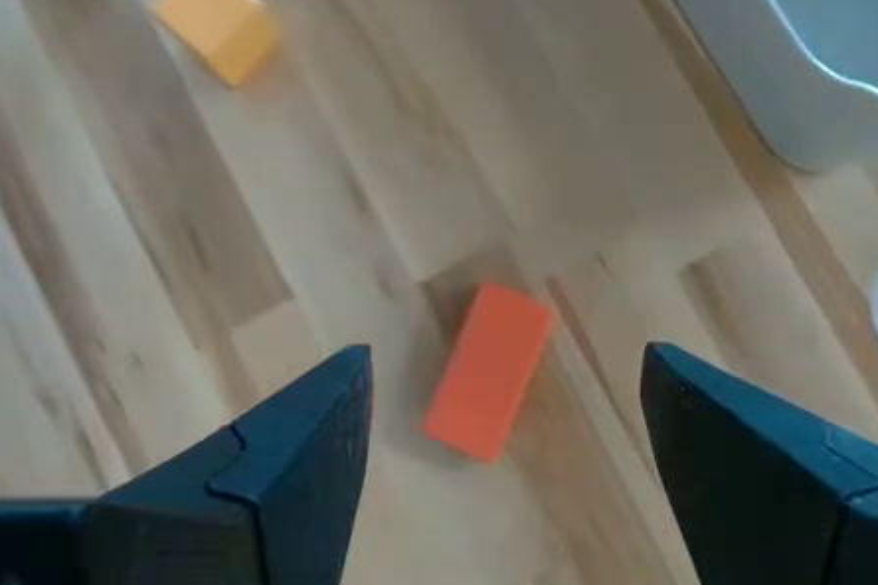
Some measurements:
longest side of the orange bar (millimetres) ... 63
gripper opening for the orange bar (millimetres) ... 31
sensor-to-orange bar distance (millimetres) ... 234
